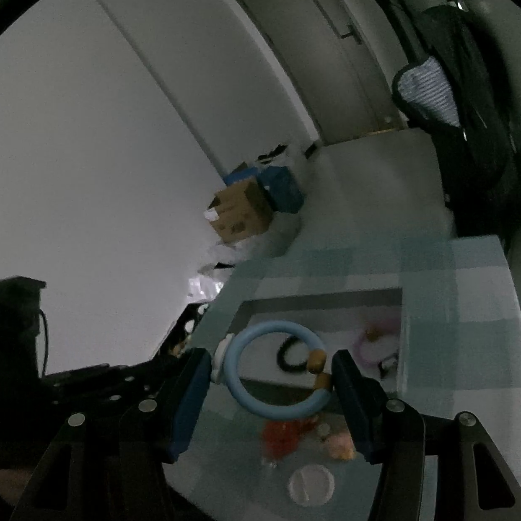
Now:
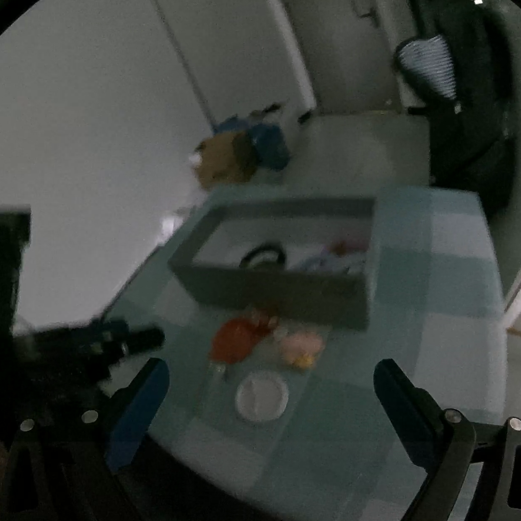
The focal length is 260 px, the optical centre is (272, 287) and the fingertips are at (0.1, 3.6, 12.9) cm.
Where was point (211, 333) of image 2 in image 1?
[259, 427]
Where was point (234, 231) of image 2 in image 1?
[266, 321]
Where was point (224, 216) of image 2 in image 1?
[255, 311]
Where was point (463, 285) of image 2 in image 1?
[491, 354]
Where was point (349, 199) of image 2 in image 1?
[378, 289]
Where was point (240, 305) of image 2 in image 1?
[282, 402]
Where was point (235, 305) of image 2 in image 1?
[277, 402]
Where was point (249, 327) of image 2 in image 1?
[295, 425]
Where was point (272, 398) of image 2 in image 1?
[320, 486]
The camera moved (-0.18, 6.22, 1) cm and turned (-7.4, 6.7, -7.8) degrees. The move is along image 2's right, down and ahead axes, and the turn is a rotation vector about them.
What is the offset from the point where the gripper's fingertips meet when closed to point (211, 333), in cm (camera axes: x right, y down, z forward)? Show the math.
In image 1: (259, 427)
Lens distortion: too large to triangulate
Estimated depth ~ 23.6 cm
Right of the camera ~ -5.7 cm
Down from the camera ~ 4.3 cm
Offset = (right, down, depth) - fingertips = (-5.7, 4.3, 23.6) - (0.1, 3.6, 12.9) = (-5.8, 0.7, 10.7) cm
Between the fingers? no
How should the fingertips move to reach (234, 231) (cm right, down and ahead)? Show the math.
In image 1: (266, 321)
Lens distortion: small
Without the rotation = (266, 321) rotated by (7.4, -6.7, 7.8) degrees = (233, 284)
Parallax in y = 284 - 231 = 53 px
Pixels from centre = 284 - 287 = -3 px
Depth = (focal length * move down - pixels from centre * move ahead) / parallax = (260 * 6.22 - (-3) * 1) / 53 = (1617.2 - (-3)) / 53 = 1620.2 / 53 = 30.6 cm
Right of the camera ~ -4.7 cm
Down from the camera ~ -6.8 cm
Offset = (right, down, depth) - fingertips = (-4.7, -6.8, 30.6) - (0.1, 3.6, 12.9) = (-4.8, -10.4, 17.7) cm
Between the fingers? no
